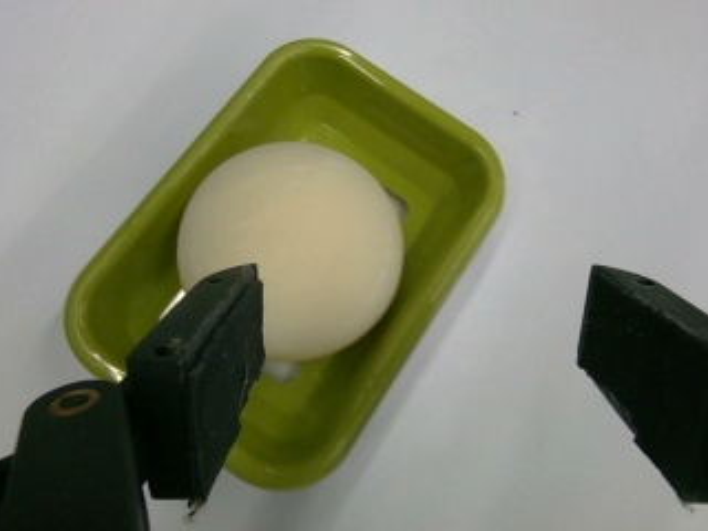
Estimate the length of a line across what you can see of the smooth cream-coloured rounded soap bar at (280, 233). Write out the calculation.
Physical size ≈ 6.5 cm
Edges: (211, 175), (379, 316)
Size in the image = sqrt((379 - 211)^2 + (316 - 175)^2) = 219 px
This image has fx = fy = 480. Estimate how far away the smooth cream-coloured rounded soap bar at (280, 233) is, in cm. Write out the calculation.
Depth = focal length * physical size / size in the image = 480 * 6.5 / 219 = 14.2 cm
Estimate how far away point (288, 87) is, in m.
0.171
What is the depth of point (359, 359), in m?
0.154
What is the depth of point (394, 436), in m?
0.172
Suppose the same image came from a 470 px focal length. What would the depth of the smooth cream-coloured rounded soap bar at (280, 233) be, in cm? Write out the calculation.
Depth = focal length * physical size / size in the image = 470 * 6.5 / 219 = 13.9 cm
